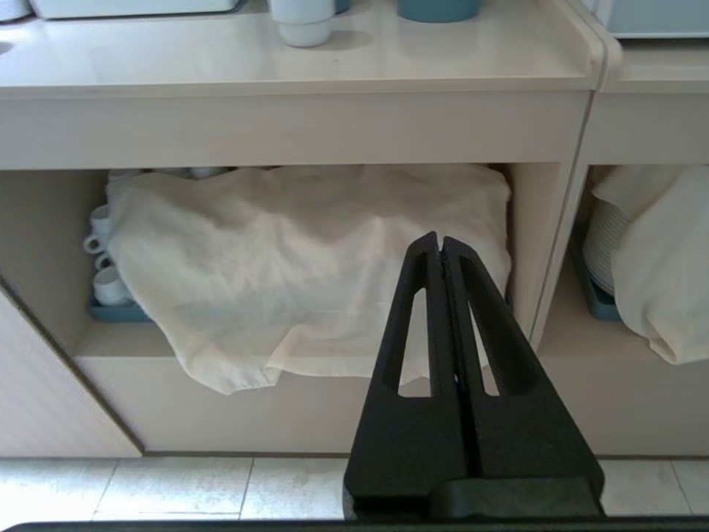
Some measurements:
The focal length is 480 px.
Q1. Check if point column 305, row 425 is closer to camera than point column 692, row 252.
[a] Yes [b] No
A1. b

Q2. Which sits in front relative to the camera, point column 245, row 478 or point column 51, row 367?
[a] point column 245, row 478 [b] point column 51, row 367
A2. b

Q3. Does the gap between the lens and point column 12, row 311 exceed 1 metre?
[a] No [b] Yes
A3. a

